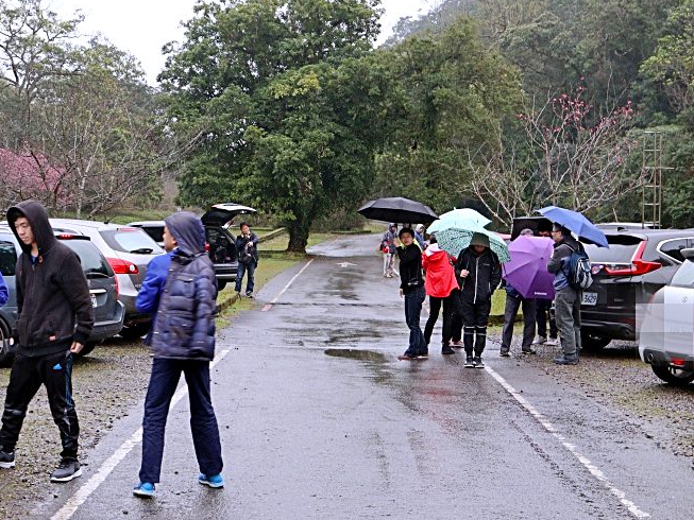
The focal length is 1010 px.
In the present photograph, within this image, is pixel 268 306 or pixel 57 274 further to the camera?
pixel 268 306

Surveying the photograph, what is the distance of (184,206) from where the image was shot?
52192 millimetres

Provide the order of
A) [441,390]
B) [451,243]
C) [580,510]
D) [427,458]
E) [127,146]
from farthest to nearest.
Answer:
[127,146] > [451,243] > [441,390] > [427,458] > [580,510]

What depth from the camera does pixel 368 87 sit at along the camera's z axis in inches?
1899

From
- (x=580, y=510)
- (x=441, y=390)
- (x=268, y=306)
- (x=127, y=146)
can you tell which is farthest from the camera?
(x=127, y=146)

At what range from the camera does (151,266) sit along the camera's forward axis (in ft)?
22.6

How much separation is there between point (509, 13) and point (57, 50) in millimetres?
35680

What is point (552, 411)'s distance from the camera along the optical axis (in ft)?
34.3

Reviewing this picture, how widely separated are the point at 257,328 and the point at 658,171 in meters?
23.8

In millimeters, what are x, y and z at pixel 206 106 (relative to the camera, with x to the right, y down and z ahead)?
(-6755, -7397, 48611)

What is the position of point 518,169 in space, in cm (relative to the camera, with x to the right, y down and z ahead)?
(831, -442, 4970)

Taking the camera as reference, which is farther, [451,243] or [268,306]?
[268,306]

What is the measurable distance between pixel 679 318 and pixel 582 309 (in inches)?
140

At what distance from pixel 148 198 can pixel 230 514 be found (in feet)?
169

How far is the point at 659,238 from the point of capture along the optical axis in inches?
570

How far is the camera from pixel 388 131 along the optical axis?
50285mm

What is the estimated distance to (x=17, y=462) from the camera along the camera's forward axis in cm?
755

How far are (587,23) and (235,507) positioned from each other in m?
63.2

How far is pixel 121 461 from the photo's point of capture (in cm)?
771

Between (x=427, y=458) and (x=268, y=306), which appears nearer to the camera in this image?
(x=427, y=458)

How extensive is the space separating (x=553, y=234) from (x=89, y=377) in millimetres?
6321

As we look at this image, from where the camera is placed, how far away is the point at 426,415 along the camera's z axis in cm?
999

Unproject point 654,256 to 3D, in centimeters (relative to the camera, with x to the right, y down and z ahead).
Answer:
(424, -5, 1421)
